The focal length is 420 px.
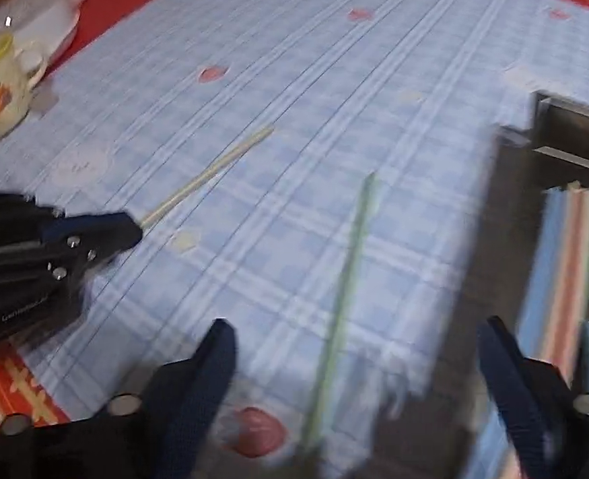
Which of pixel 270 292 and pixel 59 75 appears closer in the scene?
pixel 270 292

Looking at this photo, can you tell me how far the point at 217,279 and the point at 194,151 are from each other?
108 mm

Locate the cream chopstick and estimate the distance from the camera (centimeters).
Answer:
[208, 172], 27.1 centimeters

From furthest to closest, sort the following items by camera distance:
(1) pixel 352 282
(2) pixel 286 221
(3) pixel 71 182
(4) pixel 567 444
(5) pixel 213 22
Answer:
(5) pixel 213 22 → (3) pixel 71 182 → (2) pixel 286 221 → (1) pixel 352 282 → (4) pixel 567 444

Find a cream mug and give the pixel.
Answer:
[1,91]

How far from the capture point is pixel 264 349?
198mm

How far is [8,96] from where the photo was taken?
33.3 centimetres

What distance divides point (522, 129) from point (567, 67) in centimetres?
11.7

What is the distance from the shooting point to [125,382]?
0.198 meters

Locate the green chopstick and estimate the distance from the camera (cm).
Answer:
(348,277), 21.1 cm

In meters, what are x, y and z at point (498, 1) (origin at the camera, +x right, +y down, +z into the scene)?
(0.220, -0.265, 0.365)

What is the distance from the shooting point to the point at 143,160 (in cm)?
29.0

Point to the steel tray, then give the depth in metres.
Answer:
(511, 196), 0.222 metres

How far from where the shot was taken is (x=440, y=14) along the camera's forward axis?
1.164ft

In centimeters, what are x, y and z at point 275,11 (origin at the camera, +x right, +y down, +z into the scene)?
(-2.7, -24.2, 39.8)

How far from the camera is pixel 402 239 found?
21.9cm

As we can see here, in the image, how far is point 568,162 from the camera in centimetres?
22.7

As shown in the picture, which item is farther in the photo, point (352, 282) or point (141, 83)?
point (141, 83)

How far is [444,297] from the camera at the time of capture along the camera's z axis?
0.642 ft

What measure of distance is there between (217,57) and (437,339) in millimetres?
310

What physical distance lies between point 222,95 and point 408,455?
28.5cm
